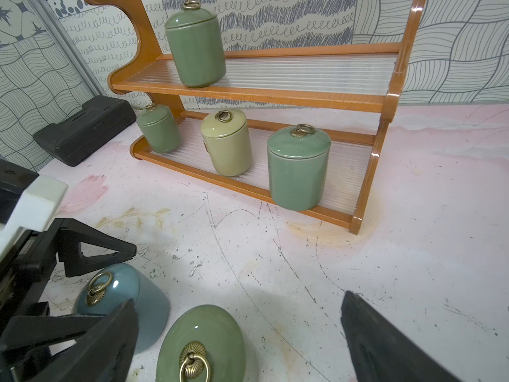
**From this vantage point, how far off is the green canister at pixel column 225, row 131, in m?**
It's about 0.33 metres away.

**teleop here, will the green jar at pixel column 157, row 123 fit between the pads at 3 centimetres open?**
no

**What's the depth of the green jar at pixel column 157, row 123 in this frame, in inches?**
Looks like 17 inches.

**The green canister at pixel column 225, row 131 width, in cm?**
8 centimetres, roughly.

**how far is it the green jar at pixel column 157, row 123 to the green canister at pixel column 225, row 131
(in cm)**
Approximately 18 centimetres.

